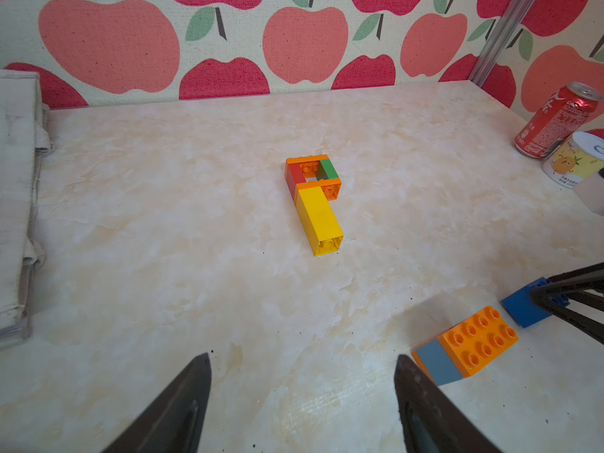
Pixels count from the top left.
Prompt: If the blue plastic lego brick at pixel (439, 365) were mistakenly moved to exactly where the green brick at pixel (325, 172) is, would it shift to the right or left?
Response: left

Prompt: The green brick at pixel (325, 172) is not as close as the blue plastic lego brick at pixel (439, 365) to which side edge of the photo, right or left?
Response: right

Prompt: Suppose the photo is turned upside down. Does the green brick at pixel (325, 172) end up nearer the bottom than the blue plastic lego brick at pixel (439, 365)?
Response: yes

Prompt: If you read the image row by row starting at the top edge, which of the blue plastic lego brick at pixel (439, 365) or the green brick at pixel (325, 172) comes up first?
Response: the green brick

